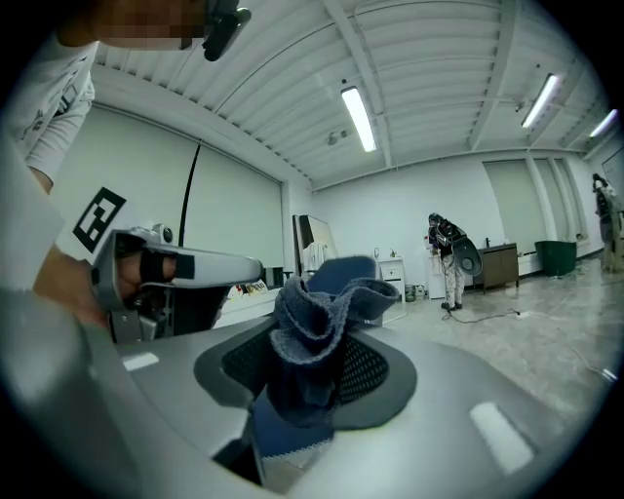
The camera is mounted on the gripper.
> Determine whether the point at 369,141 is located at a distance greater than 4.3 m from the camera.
No
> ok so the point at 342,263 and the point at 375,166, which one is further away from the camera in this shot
point at 375,166
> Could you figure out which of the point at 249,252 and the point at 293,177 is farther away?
point at 293,177
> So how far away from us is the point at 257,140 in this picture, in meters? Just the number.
2.15
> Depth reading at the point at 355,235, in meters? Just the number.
3.24
